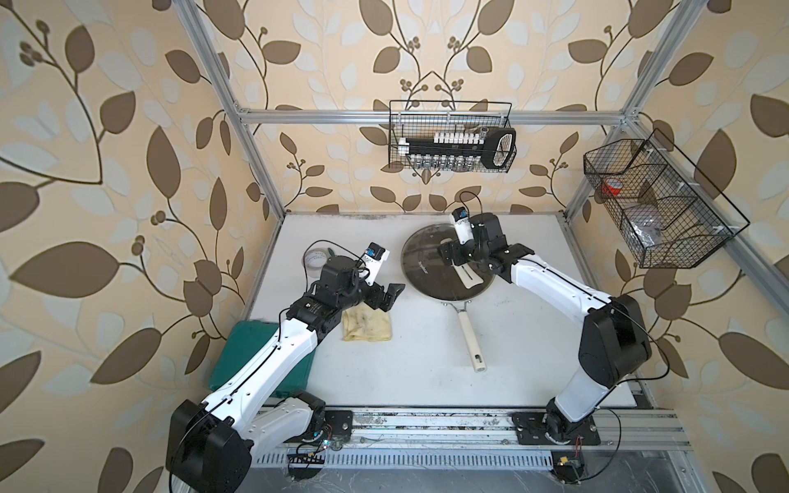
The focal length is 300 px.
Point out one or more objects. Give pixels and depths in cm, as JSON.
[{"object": "black white tool in basket", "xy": [446, 149], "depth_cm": 84.7}]
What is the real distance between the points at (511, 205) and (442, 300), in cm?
57.1
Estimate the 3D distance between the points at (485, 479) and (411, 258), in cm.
67.8
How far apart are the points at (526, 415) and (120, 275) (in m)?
0.95
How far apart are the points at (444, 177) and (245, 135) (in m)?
0.68
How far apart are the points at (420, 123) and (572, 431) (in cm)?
89.9
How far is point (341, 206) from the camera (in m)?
1.24
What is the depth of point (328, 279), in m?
0.58
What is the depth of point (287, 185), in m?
1.16
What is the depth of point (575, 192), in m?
1.18
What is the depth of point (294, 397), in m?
0.66
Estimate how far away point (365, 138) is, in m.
1.01
